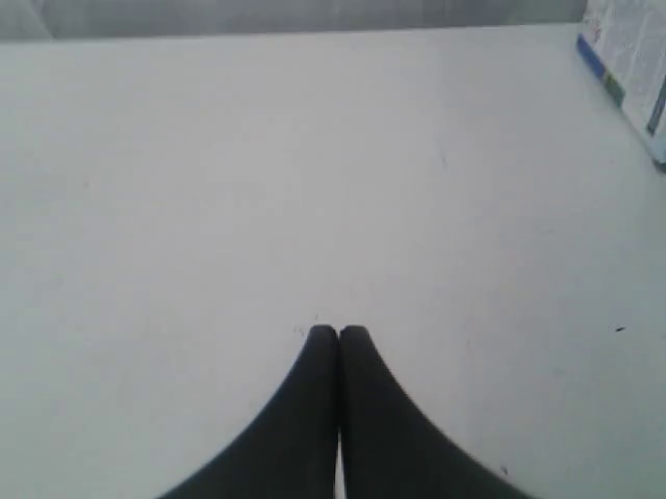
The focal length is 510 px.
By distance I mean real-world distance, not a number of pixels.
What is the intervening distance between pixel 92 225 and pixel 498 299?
0.333 metres

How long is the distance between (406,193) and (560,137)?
172mm

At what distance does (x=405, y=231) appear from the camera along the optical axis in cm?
41.4

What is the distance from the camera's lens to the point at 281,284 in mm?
380

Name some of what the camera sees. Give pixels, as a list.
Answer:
- box [629,61]

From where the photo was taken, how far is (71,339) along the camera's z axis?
353 millimetres

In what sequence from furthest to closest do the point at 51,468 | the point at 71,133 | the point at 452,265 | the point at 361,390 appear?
1. the point at 71,133
2. the point at 452,265
3. the point at 51,468
4. the point at 361,390

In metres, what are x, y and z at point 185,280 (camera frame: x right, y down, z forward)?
(-0.110, 0.041, 0.389)

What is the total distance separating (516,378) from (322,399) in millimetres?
269

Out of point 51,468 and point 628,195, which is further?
point 628,195

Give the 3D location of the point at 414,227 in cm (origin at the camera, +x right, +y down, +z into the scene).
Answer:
(6.8, 0.1, 41.7)

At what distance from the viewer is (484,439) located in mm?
292

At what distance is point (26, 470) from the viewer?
11.36 inches

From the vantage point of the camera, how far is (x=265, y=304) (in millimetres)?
369

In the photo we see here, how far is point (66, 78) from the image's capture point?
62.2 centimetres

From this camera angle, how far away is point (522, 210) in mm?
427

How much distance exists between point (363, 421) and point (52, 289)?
374 mm

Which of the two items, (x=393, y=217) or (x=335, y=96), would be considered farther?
(x=335, y=96)
